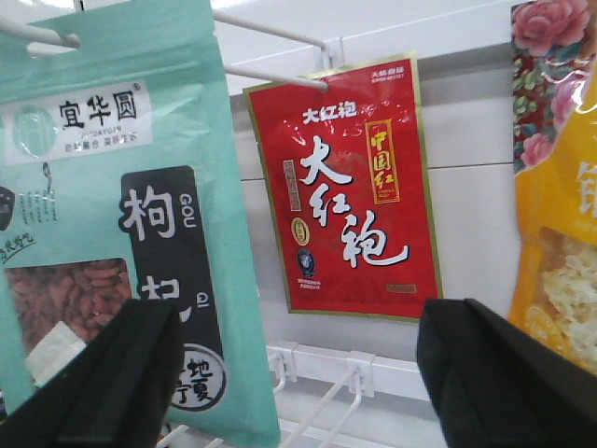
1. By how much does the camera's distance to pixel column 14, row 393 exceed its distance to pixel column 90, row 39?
Pixel column 14, row 393 sits 3.6 cm further back.
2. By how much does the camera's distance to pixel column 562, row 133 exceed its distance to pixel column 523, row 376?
Pixel column 562, row 133 sits 22.4 cm further back.
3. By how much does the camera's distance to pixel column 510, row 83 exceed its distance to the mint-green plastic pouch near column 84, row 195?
Pixel column 510, row 83 sits 16.3 cm further back.
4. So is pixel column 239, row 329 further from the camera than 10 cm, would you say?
Yes.
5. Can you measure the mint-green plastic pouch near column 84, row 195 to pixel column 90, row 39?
Straight line: 6.1 cm.
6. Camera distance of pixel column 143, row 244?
The camera is 18.6 cm from pixel column 143, row 244.
